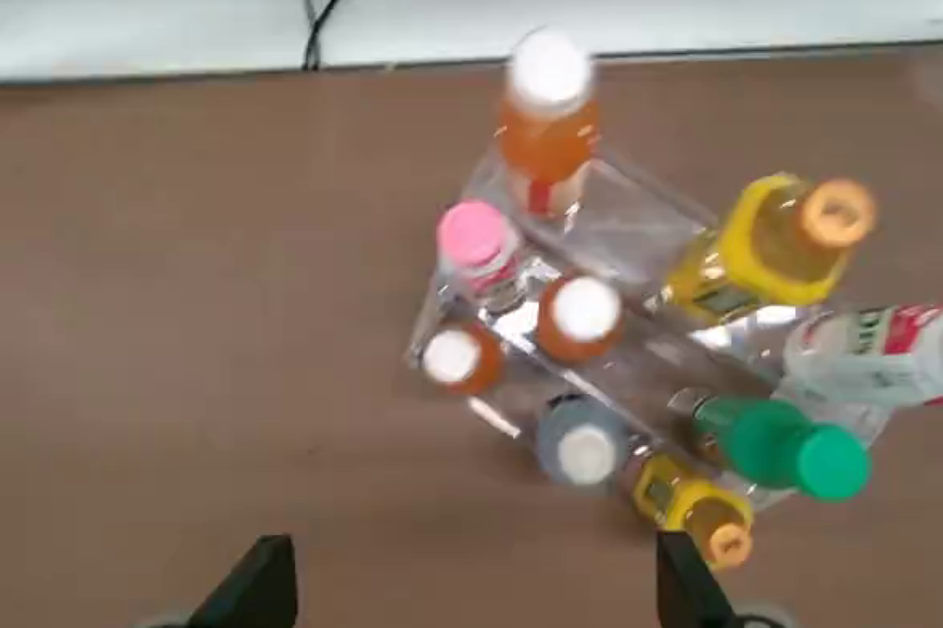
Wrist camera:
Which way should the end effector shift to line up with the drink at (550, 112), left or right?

right

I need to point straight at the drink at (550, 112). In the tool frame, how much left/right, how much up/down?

right 2.5 cm / up 13.8 cm

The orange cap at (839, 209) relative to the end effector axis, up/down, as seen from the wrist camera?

up 8.9 cm

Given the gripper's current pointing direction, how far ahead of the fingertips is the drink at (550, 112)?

roughly 16.5 cm

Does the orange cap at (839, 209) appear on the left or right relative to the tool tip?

right

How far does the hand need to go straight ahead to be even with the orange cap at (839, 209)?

roughly 12.7 cm

